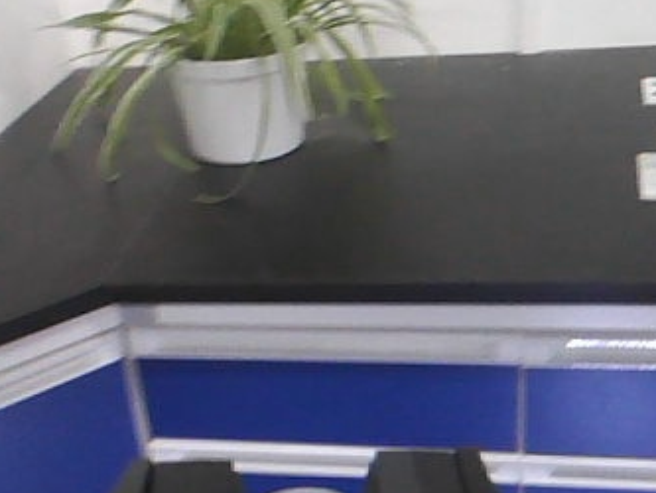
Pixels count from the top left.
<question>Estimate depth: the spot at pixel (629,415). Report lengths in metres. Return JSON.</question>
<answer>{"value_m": 0.924}</answer>
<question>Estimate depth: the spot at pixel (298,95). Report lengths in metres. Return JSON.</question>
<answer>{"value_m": 1.045}</answer>
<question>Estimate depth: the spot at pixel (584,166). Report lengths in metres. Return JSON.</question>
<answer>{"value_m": 1.059}</answer>
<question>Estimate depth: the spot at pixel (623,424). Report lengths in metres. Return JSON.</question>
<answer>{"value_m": 0.931}</answer>
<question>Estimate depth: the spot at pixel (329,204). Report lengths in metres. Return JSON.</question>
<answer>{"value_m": 1.020}</answer>
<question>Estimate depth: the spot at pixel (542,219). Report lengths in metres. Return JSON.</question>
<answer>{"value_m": 0.949}</answer>
